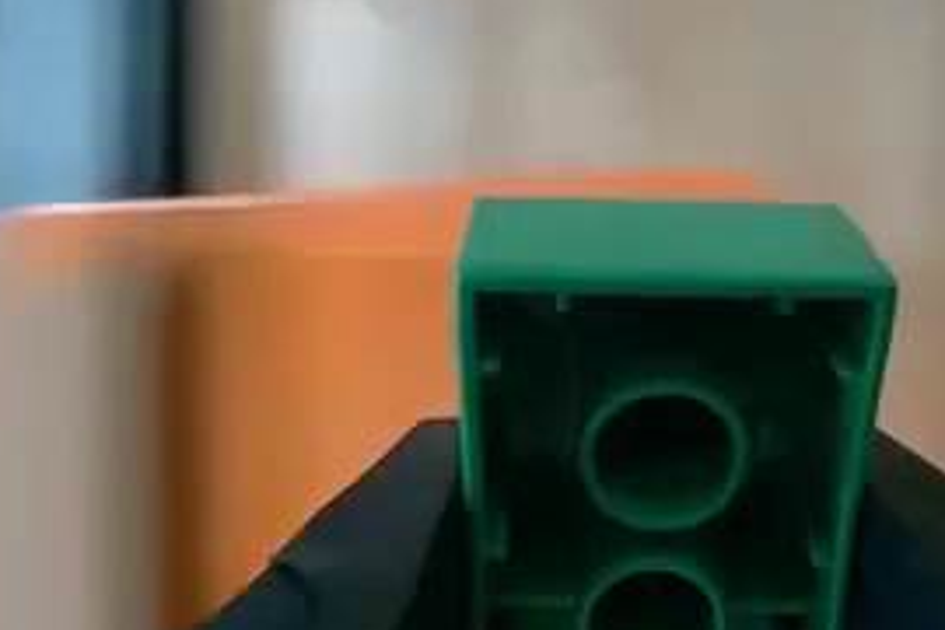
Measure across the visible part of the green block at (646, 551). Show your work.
Real size ~ 2.9 cm
Endpoints: (474, 551), (848, 551)
Size in the image = 848 - 474 = 374 px
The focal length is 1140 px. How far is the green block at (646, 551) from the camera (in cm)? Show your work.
Distance from the camera = focal length * real size / size in the image = 1140 * 2.9 / 374 = 8.8 cm
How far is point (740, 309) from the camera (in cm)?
8.9
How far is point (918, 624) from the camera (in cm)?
7.4
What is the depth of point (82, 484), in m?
0.252
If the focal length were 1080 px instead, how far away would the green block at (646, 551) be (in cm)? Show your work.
Distance from the camera = focal length * real size / size in the image = 1080 * 2.9 / 374 = 8.4 cm
